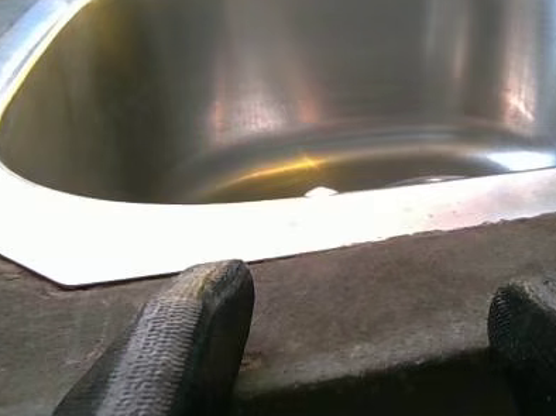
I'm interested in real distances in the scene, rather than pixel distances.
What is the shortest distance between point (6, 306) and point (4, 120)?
128 millimetres

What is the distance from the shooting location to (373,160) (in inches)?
23.67

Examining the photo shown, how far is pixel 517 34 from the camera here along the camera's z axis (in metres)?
0.535

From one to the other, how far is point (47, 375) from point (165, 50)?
45.1 cm

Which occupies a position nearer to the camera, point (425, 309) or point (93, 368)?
point (93, 368)

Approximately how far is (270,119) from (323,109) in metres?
0.059

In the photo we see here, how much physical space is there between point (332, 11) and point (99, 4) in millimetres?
224

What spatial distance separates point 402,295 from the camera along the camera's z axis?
112 mm

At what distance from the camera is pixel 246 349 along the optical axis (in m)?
0.101

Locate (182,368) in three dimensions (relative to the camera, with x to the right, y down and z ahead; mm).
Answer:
(-11, 19, 68)

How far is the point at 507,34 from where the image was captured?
1.773 ft

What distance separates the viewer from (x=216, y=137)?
57.0cm

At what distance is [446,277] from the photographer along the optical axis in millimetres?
116

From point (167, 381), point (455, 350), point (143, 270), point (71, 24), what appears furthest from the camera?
point (71, 24)

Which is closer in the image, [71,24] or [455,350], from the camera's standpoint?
[455,350]

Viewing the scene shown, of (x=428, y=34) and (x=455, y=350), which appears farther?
(x=428, y=34)

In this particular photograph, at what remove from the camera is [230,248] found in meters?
0.130

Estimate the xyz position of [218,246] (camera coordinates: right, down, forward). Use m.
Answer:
(-0.013, 0.009, 0.132)

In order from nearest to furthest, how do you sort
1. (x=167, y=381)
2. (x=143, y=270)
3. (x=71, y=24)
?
1. (x=167, y=381)
2. (x=143, y=270)
3. (x=71, y=24)

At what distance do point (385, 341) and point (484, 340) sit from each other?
0.70 inches

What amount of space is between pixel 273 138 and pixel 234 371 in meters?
0.512

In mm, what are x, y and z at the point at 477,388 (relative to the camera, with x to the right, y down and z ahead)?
(37, 33, 101)

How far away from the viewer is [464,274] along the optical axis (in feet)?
0.382
